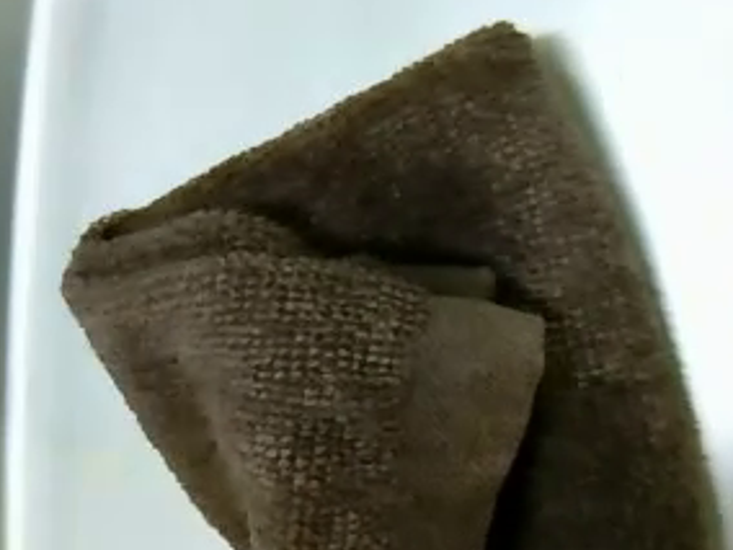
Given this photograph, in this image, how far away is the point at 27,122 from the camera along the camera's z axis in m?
0.19

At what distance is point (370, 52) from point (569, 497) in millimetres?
81

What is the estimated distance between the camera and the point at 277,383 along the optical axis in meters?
0.11

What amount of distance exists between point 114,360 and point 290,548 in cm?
3.8

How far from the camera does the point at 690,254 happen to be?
140 mm

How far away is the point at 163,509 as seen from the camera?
0.620ft

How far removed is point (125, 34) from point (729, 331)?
12.7 cm

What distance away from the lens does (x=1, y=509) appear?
0.21m

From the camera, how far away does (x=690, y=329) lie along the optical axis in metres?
0.14

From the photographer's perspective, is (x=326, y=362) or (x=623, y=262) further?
(x=623, y=262)

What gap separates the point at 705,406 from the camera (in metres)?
0.14

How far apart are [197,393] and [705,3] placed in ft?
0.31

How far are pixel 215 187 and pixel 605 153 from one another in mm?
60

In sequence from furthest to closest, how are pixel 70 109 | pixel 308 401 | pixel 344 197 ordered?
pixel 70 109 > pixel 344 197 > pixel 308 401

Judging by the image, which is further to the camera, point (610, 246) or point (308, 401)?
point (610, 246)

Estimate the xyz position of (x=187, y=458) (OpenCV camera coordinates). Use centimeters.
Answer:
(-2.5, 2.6, 12.9)

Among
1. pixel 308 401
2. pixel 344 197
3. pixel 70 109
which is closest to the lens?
pixel 308 401

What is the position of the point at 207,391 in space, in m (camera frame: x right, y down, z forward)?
(-0.020, 0.015, 0.120)

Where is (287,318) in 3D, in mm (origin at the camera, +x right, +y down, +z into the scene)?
(-10, 5, 115)

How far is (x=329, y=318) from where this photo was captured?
11.5cm

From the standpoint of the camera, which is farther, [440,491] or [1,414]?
[1,414]

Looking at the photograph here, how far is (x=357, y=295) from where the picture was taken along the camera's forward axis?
4.59 inches

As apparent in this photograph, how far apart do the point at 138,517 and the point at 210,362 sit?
3.49 inches
